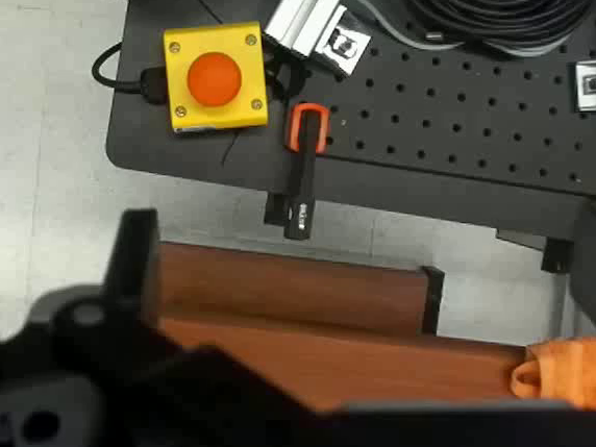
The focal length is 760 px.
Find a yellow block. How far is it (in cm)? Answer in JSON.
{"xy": [234, 40], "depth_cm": 57.2}
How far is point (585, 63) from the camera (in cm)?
61.9
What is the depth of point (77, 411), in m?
0.112
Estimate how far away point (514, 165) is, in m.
0.628
